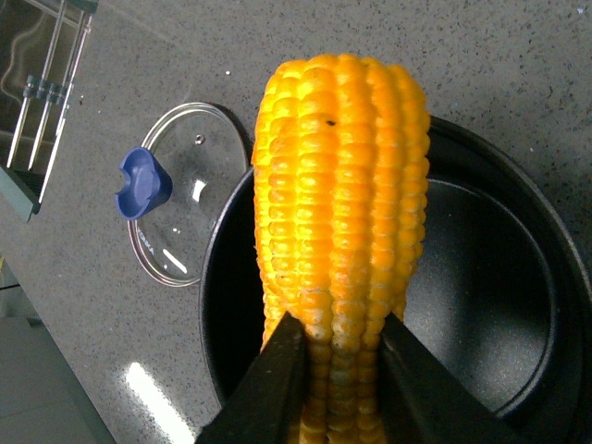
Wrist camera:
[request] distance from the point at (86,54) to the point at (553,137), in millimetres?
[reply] The vector from the point at (86,54) to the point at (553,137) has a length of 569 mm.
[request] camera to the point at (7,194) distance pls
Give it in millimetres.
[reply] The point at (7,194) has a depth from the camera of 611 mm.
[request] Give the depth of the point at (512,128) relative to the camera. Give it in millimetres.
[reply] The distance from the camera to the point at (512,128) is 188 mm.
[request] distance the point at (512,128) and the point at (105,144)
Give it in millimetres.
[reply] The segment joining the point at (512,128) and the point at (105,144) has a length of 438 mm.
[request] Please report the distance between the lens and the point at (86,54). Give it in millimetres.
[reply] Measured from the camera, the point at (86,54) is 509 mm away.
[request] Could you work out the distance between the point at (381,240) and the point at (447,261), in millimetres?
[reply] distance from the point at (381,240) to the point at (447,261) is roughly 137 mm
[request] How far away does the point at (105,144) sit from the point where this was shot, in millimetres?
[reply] The estimated depth of the point at (105,144) from the camera is 451 mm.
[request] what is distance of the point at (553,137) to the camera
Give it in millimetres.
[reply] The z-distance from the camera to the point at (553,137) is 177 mm.
